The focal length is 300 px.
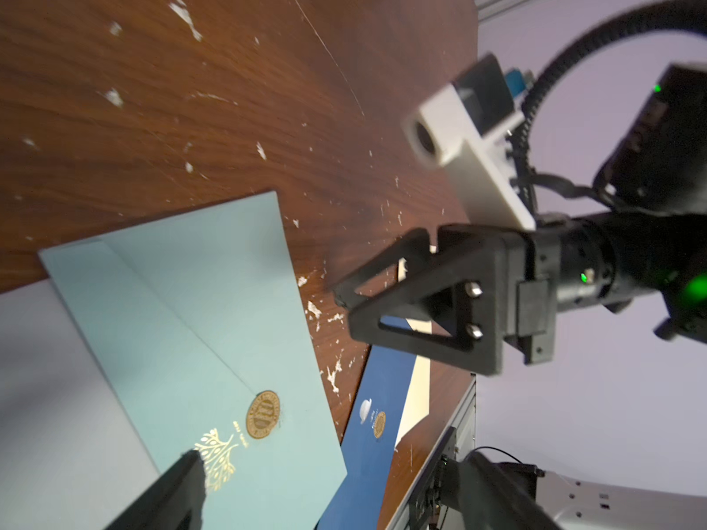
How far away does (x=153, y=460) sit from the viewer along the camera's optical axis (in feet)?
0.392

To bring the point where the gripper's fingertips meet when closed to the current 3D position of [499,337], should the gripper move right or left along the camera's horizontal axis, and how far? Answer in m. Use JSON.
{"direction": "right", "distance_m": 0.076}

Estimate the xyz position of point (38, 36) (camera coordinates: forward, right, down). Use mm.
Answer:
(95, -103, -70)

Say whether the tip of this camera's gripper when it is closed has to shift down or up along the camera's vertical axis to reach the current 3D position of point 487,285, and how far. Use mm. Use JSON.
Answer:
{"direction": "up", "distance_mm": 48}

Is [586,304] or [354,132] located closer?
[586,304]

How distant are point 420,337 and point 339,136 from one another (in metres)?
0.159

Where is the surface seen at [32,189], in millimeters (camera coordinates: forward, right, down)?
(92, -105, -24)

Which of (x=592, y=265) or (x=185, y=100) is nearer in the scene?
(x=185, y=100)

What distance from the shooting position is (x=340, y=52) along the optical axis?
238 millimetres

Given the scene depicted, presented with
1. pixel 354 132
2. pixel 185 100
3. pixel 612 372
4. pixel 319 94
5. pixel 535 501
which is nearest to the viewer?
pixel 185 100

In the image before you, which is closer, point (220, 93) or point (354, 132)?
point (220, 93)

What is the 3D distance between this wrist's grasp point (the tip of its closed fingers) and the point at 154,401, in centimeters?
8.5

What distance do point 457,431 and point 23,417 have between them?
0.614m

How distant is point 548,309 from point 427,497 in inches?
15.54

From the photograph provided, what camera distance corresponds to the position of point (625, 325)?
1.797 ft

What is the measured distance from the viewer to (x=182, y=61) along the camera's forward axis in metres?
0.135

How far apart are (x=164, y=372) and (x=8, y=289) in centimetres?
6.0

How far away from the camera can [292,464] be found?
19.3 centimetres

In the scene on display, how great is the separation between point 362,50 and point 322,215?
0.471ft

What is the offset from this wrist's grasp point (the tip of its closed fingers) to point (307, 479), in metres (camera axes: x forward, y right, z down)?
(0.114, -0.026, 0.089)

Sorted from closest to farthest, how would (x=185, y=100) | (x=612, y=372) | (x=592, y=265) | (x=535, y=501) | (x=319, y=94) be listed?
(x=185, y=100) → (x=592, y=265) → (x=319, y=94) → (x=535, y=501) → (x=612, y=372)

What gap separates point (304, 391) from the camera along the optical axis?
20.3 cm

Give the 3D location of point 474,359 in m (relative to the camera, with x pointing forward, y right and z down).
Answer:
(0.149, 0.059, 0.044)

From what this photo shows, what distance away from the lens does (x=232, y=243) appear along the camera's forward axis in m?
0.154

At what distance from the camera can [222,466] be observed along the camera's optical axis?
14.8cm

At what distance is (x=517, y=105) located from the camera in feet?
0.547
